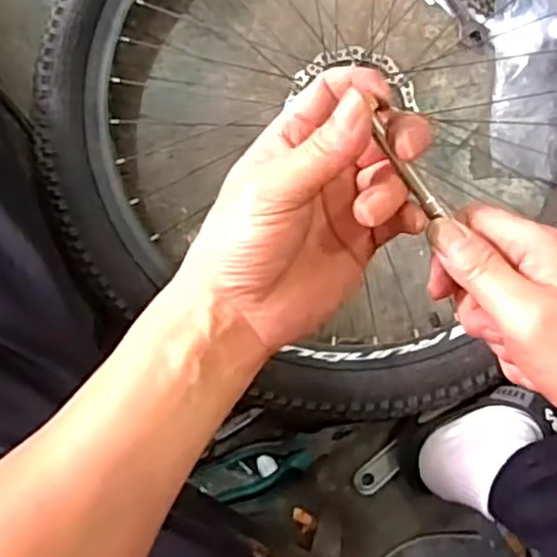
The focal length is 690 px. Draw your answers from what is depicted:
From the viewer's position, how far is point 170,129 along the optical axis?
0.805 metres

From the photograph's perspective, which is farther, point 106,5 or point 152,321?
point 106,5

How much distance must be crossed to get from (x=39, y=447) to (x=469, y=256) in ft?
0.688

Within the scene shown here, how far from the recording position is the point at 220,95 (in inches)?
31.70

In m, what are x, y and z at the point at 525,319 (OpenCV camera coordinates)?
(0.108, 0.017, 0.294)

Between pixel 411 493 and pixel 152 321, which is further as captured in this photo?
pixel 411 493

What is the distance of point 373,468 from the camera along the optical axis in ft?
2.589

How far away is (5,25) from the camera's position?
0.812 m

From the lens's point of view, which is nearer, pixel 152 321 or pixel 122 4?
pixel 152 321

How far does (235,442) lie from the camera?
31.22 inches

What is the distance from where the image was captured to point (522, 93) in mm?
762

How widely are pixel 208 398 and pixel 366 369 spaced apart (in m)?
0.405

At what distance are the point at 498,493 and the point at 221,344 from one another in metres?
0.396

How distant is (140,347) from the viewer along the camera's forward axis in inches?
13.49

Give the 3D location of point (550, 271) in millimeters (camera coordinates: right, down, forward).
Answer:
(124, -3, 302)

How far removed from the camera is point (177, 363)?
335 millimetres

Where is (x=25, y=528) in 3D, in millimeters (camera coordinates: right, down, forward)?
(-100, 99, 312)

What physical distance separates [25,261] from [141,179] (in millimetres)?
225

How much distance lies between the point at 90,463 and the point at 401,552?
1.891ft

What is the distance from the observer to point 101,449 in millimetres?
324

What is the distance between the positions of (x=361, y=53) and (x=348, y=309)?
0.297m
